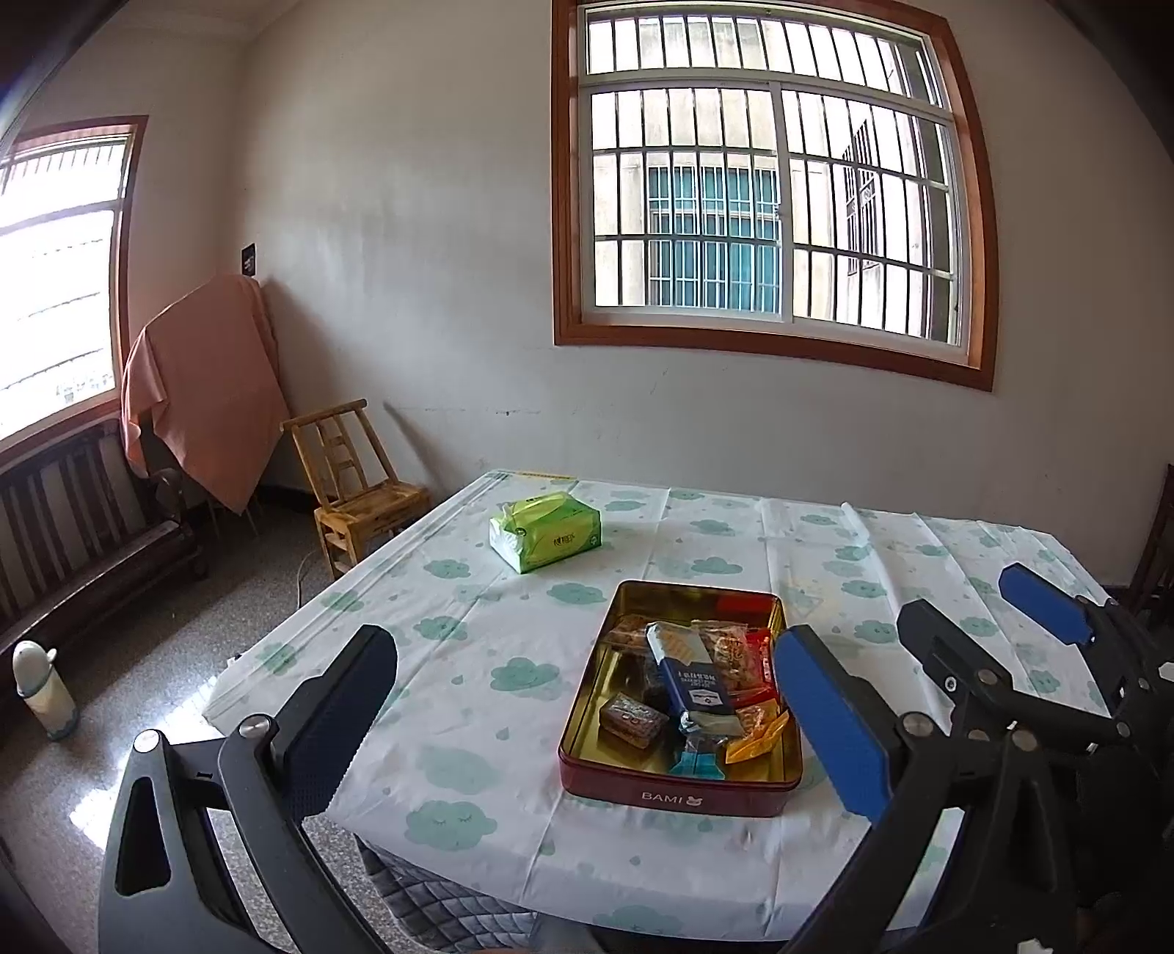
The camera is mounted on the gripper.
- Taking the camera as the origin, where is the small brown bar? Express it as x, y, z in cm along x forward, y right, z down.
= (32.9, 3.9, 18.0)
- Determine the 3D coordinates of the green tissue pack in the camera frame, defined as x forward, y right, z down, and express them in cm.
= (59.6, -4.9, 4.6)
